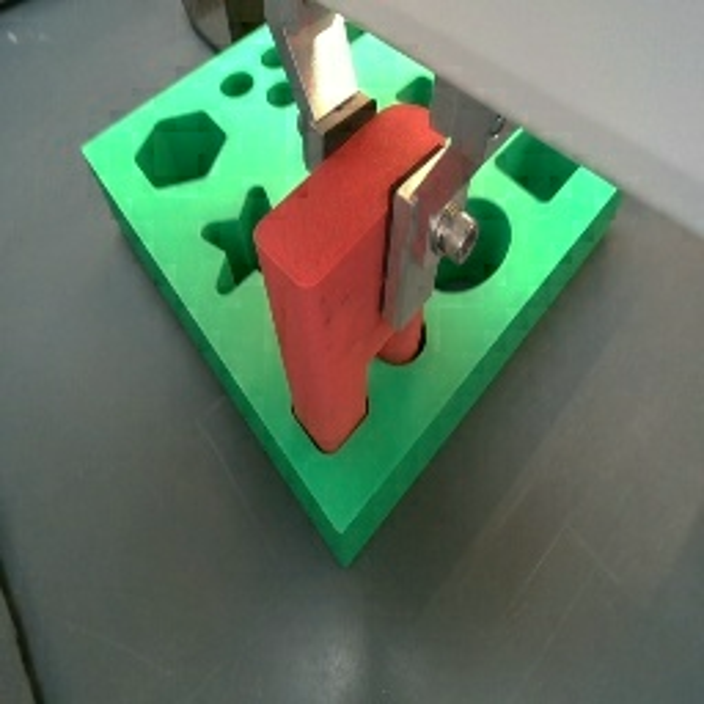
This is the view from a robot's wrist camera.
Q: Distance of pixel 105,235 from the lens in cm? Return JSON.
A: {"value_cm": 29.1}
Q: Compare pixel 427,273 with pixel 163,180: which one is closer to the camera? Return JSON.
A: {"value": "pixel 427,273"}
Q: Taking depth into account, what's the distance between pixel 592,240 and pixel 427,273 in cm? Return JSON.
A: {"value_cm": 15.7}
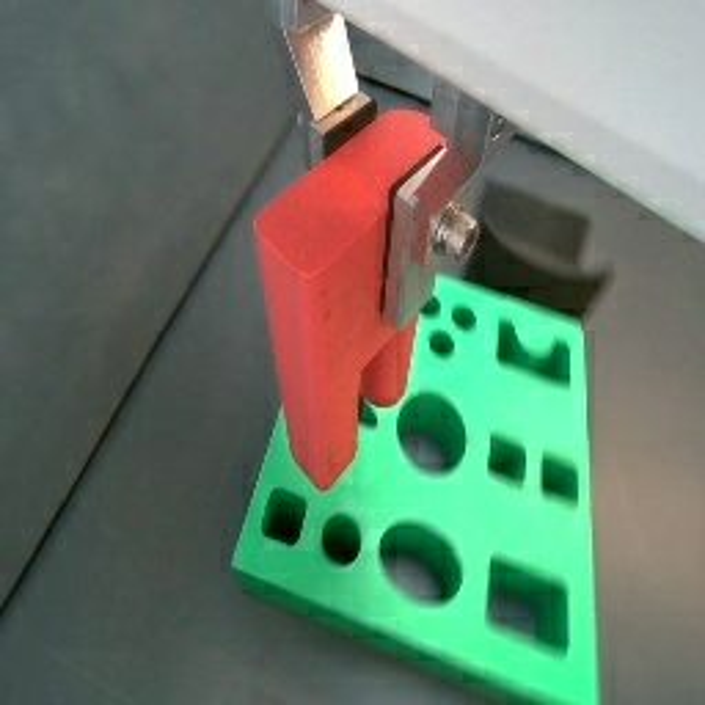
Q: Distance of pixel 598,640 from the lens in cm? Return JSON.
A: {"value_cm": 31.4}
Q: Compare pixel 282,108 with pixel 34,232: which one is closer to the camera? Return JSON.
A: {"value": "pixel 34,232"}
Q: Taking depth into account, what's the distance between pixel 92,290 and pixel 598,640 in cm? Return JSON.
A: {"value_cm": 44.1}
